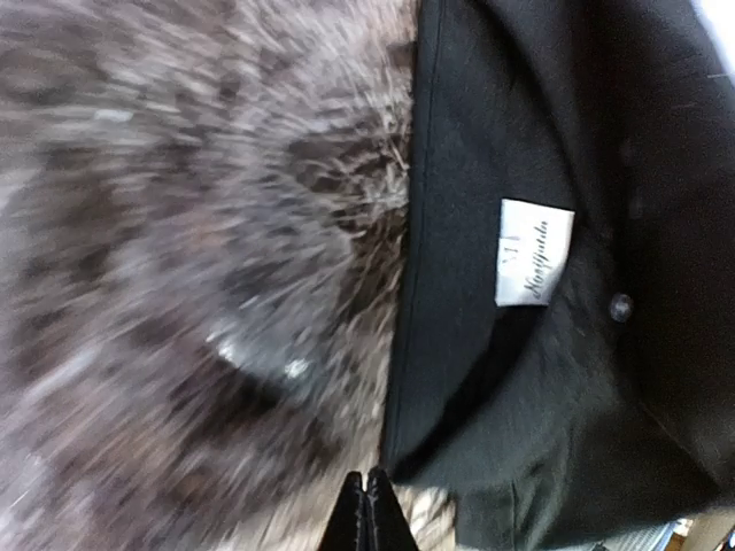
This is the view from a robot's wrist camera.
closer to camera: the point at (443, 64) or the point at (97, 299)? the point at (97, 299)
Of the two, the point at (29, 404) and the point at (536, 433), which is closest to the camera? the point at (29, 404)
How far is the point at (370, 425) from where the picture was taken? 4.2 inches
